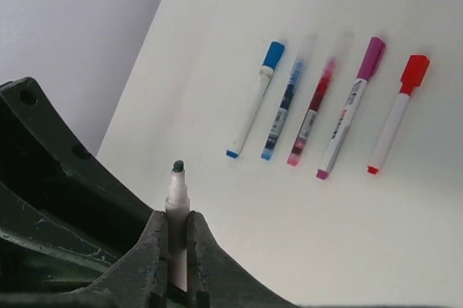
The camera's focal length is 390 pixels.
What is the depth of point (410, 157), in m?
0.32
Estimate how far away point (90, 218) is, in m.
0.17
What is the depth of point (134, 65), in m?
0.74
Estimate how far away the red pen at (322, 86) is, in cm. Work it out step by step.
Actual span ≈ 14.7 cm
Edge pixels: (290, 163), (345, 33)
Apparent span = sqrt((345 - 290)^2 + (163 - 33)^2) = 141 px
Depth = focal length * actual span / apparent span = 390 * 14.7 / 141 = 40.7 cm
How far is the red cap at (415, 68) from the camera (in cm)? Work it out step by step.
Actual span ≈ 3.4 cm
Edge pixels: (405, 93), (421, 55)
Apparent span = sqrt((421 - 405)^2 + (93 - 55)^2) = 41 px
Depth = focal length * actual span / apparent span = 390 * 3.4 / 41 = 32.3 cm
